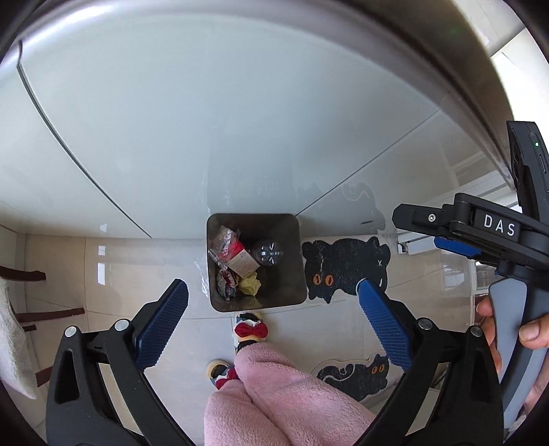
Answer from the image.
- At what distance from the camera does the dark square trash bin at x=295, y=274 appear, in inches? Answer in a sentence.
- The dark square trash bin at x=295, y=274 appears at a camera distance of 18.2in.
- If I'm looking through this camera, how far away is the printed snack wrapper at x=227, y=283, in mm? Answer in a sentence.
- The estimated depth of the printed snack wrapper at x=227, y=283 from the camera is 511mm.
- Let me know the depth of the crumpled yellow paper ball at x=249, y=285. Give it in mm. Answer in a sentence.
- In this image, the depth of the crumpled yellow paper ball at x=249, y=285 is roughly 550mm.
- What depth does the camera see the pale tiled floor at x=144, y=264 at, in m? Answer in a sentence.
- In camera coordinates, the pale tiled floor at x=144, y=264 has a depth of 0.649m.
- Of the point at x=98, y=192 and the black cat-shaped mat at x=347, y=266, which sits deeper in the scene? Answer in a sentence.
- Comparing how far the point at x=98, y=192 and the black cat-shaped mat at x=347, y=266 are from the camera, the farther is the black cat-shaped mat at x=347, y=266.
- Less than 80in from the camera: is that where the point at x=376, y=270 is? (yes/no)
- Yes
